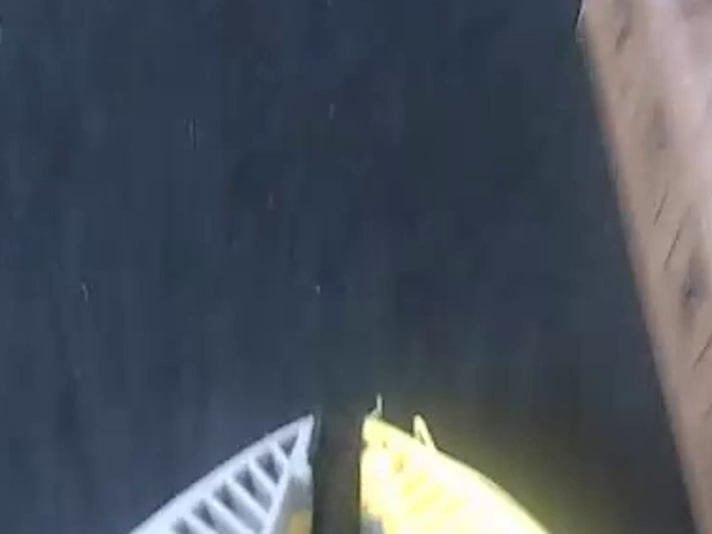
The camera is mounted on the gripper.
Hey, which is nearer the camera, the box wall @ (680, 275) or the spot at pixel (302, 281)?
box wall @ (680, 275)
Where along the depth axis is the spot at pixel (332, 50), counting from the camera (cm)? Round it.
23
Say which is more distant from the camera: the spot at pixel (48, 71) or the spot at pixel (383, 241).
spot at pixel (48, 71)
